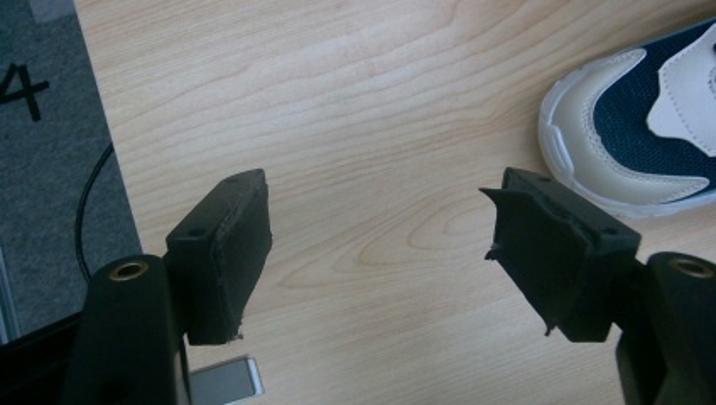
Question: What's the camera's distance to pixel (245, 338)? Tell me briefly.
Answer: 206 mm or so.

Question: How far into the scene is pixel (314, 75), counting from the camera? Tell me briefly.
Answer: About 219 mm from the camera.

Question: Depth of pixel (630, 112) from the viewer? Tell me briefly.
Answer: Somewhere near 171 mm.

Question: I need the actual distance from pixel (630, 112) to pixel (245, 338), not the on-screen one. Tell me briefly.
Answer: About 229 mm apart.

Question: Does the gap between the lens and pixel (291, 334) exceed 400 mm? Answer yes or no.
Answer: no

Question: depth from camera for pixel (19, 41)
Tell me briefly.
Answer: Roughly 859 mm.

Question: Say the depth of pixel (443, 333). Answer in a sentence.
Answer: I'd say 206 mm.

